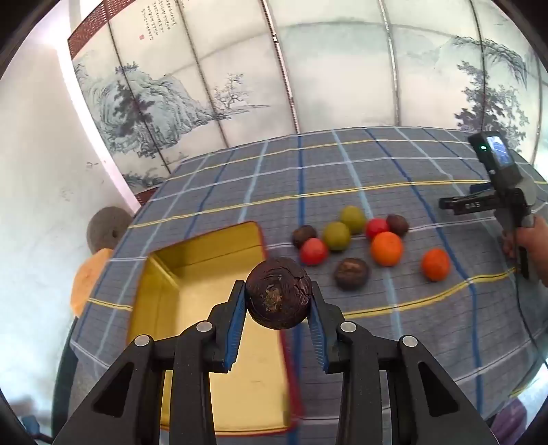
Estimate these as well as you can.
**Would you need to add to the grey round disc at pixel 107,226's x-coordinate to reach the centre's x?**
yes

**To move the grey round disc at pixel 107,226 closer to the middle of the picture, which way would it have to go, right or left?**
right

